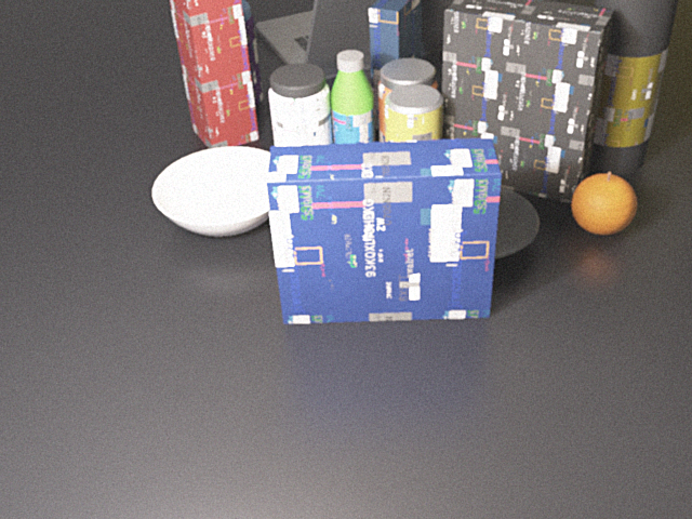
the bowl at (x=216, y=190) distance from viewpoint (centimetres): 102.8
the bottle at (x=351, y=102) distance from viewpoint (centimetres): 97.1
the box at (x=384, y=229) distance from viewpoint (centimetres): 77.2
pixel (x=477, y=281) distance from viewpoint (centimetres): 81.1
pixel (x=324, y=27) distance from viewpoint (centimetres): 114.4
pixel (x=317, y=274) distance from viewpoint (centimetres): 80.5
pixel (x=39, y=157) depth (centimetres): 112.2
